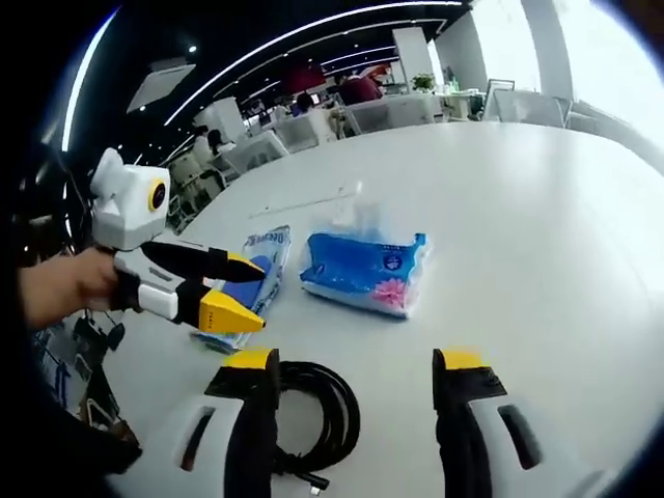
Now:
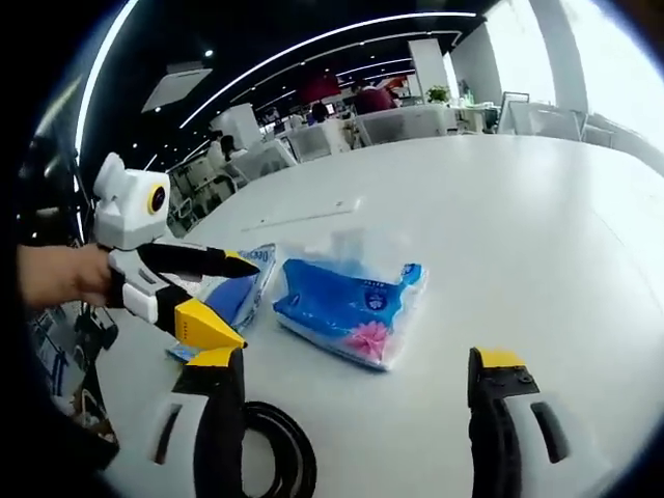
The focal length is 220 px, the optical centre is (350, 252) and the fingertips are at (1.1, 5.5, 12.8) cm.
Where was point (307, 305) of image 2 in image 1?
[333, 272]
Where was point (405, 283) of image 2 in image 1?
[417, 244]
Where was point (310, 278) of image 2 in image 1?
[334, 249]
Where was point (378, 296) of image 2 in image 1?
[394, 258]
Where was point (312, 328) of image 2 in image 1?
[339, 289]
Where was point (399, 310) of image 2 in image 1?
[413, 267]
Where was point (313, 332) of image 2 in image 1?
[341, 293]
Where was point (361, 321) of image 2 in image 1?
[382, 279]
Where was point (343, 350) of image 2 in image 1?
[370, 304]
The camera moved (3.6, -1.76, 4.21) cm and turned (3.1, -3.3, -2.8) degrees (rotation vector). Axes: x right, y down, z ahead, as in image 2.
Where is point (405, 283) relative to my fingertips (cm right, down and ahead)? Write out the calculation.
In image 1: (417, 244)
Lens distortion: small
With the camera's turn undone = (417, 244) rotated by (-3.1, 3.3, 2.8) degrees = (431, 260)
Disparity in x = 431 - 405 = 26 px
Pixels from centre = 431 - 350 = 81 px
Depth = (focal length * move right - pixels from centre * move ahead) / disparity = (220 * 3.6 - 81 * 4.21) / 26 = (792 - 341.01) / 26 = 450.99 / 26 = 17.3 cm
Right of the camera = (x - centre x) * depth / focal length = (405 - 350) * 17.3 / 220 = 4.3 cm
Down from the camera = (y - centre y) * depth / focal length = (283 - 252) * 17.3 / 220 = 2.4 cm
From the fingertips = (right, down, depth) - fingertips = (4.3, 2.4, 17.3) - (1.1, 5.5, 12.8) = (3.2, -3.1, 4.5) cm
Would the fingertips close on that exact spot? no
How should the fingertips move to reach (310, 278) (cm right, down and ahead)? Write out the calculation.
In image 1: (334, 249)
Lens distortion: small
With the camera's turn undone = (334, 249) rotated by (-3.1, 3.3, 2.8) degrees = (347, 260)
Disparity in x = 347 - 310 = 37 px
Pixels from centre = 347 - 350 = -3 px
Depth = (focal length * move right - pixels from centre * move ahead) / disparity = (220 * 3.6 - (-3) * 4.21) / 37 = (792 - (-12.63)) / 37 = 804.63 / 37 = 21.7 cm
Right of the camera = (x - centre x) * depth / focal length = (310 - 350) * 21.7 / 220 = -3.9 cm
Down from the camera = (y - centre y) * depth / focal length = (278 - 252) * 21.7 / 220 = 2.6 cm
From the fingertips = (right, down, depth) - fingertips = (-3.9, 2.6, 21.7) - (1.1, 5.5, 12.8) = (-5.0, -2.9, 8.9) cm
Would the fingertips close on that exact spot? no
